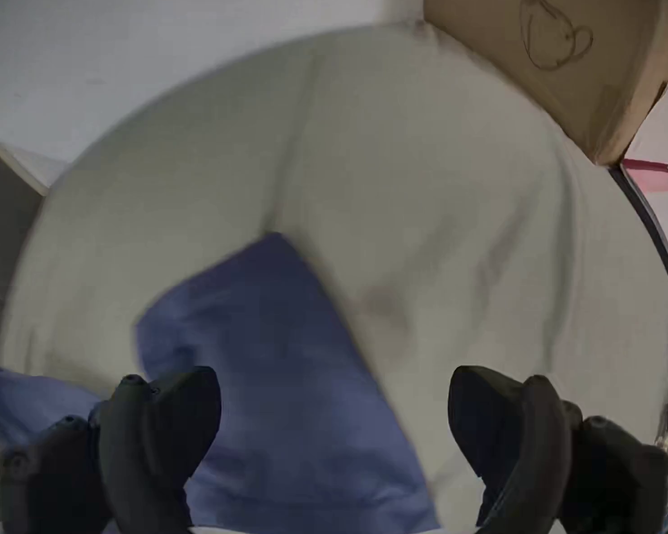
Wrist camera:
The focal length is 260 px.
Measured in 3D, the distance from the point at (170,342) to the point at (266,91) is 35.8 centimeters.
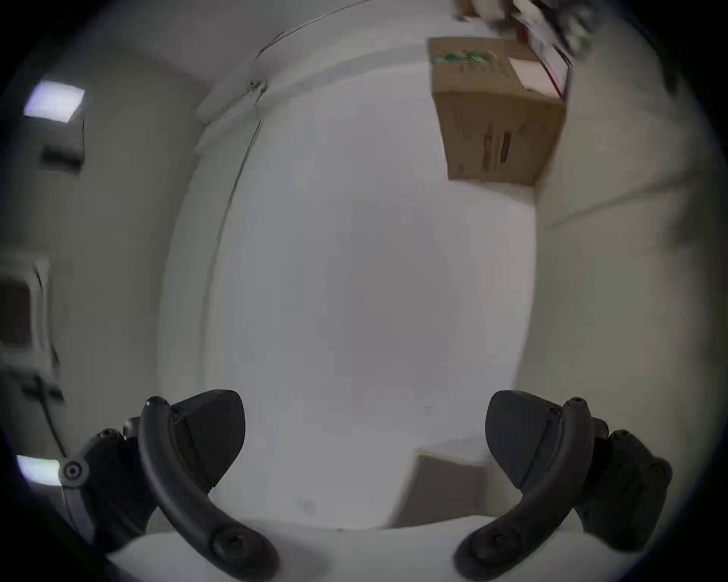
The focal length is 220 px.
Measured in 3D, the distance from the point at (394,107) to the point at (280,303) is 165.8 centimeters.
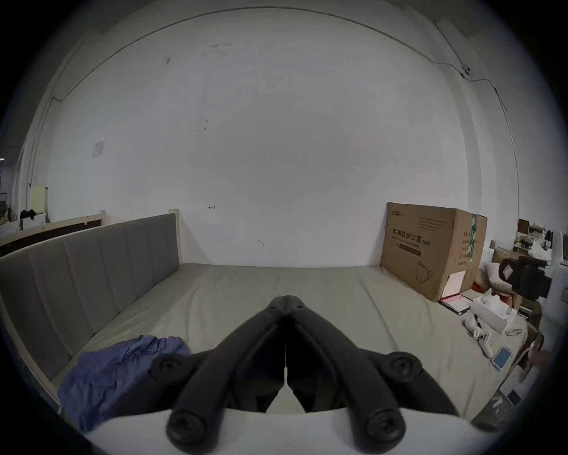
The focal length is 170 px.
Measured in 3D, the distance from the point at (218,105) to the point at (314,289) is 132.1 centimeters.
